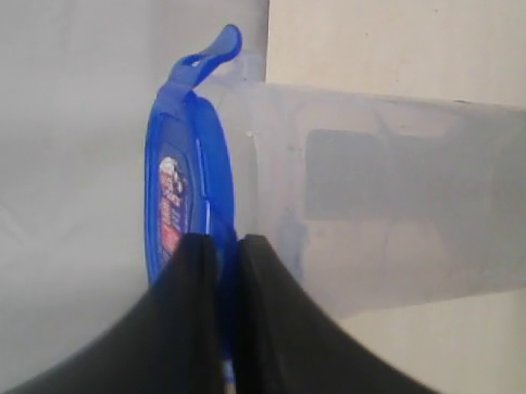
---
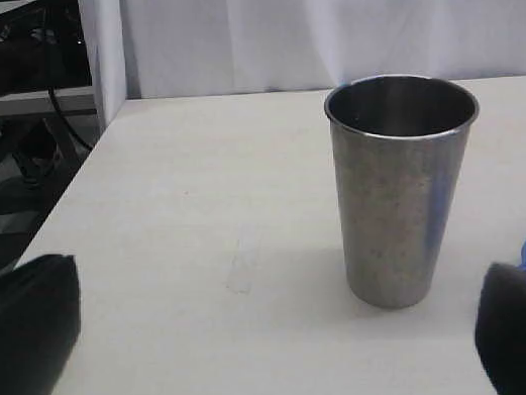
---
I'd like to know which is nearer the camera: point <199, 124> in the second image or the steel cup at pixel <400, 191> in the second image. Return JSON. {"value": "steel cup at pixel <400, 191> in the second image"}
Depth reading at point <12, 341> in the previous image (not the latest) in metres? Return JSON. {"value_m": 0.491}
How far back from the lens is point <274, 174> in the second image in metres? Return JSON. {"value_m": 0.508}
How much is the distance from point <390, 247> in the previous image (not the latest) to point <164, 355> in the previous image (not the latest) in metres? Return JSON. {"value_m": 0.104}
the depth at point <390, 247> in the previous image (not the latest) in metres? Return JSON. {"value_m": 0.160}
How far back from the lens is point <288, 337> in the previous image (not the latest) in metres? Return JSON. {"value_m": 0.076}
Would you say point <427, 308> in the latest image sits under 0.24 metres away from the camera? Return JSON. {"value": false}
